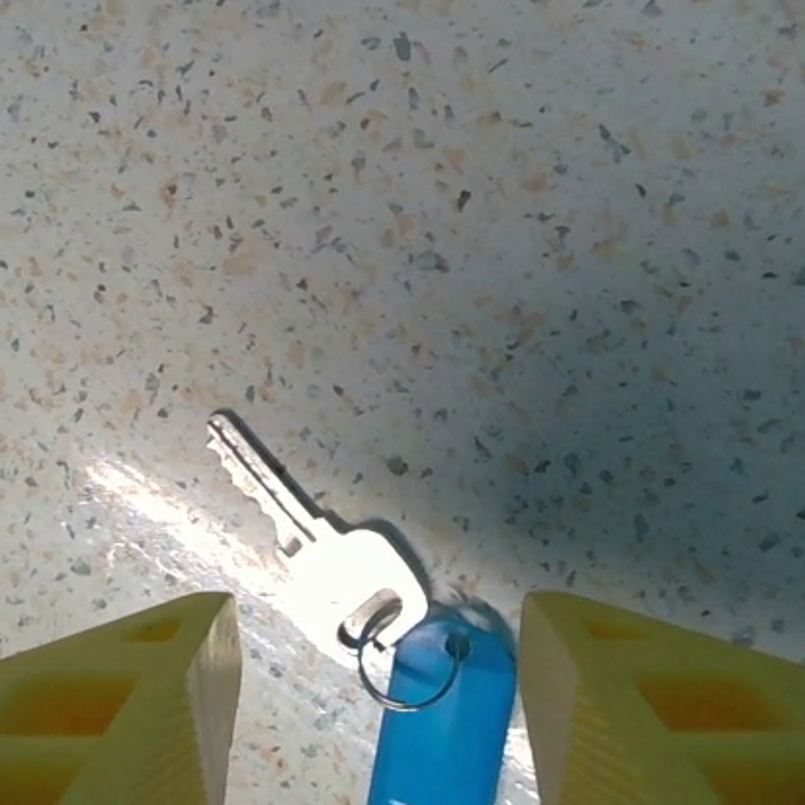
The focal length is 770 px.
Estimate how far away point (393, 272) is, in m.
0.14
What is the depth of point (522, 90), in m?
0.13
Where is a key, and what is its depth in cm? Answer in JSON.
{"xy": [344, 571], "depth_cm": 13.9}
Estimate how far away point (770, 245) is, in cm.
11.9
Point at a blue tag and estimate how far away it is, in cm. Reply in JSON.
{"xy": [438, 753], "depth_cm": 12.8}
